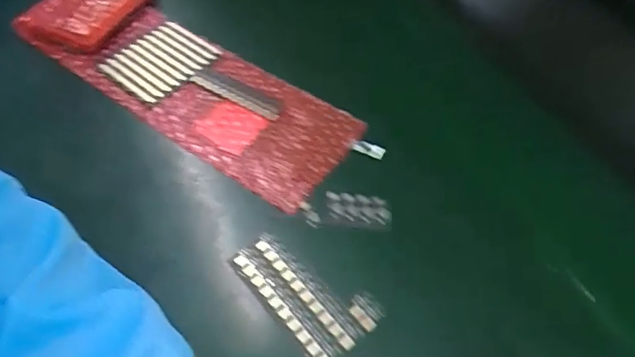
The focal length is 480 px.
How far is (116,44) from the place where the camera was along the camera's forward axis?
1.542 ft

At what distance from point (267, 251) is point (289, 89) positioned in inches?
6.46

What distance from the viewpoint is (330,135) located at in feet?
1.36

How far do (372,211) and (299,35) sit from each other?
29.02 inches

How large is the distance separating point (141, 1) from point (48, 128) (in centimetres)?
22.6

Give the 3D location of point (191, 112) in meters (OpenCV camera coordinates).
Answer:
(-0.115, -0.060, 0.423)

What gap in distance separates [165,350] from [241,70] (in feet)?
0.90

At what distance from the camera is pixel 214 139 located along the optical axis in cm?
40.8

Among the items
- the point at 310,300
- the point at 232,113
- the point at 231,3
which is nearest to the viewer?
the point at 310,300

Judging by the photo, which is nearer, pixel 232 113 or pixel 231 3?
pixel 232 113

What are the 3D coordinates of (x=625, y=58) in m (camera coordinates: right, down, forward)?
(0.285, -0.113, 0.478)

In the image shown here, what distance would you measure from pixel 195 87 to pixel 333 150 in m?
0.15

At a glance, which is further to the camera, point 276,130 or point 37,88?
point 37,88

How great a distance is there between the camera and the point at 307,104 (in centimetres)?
43.3

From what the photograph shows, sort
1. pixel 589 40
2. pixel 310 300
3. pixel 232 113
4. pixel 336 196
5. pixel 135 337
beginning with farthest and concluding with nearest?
1. pixel 589 40
2. pixel 232 113
3. pixel 336 196
4. pixel 310 300
5. pixel 135 337

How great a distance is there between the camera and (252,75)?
452mm

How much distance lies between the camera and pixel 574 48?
486 millimetres

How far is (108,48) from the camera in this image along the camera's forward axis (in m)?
0.47

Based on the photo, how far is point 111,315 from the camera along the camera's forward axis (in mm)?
265

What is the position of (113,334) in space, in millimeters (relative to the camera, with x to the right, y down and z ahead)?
(-113, 86, 258)

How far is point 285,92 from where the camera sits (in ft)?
1.45

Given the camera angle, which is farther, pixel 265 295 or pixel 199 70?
pixel 199 70

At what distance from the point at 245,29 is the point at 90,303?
869 mm
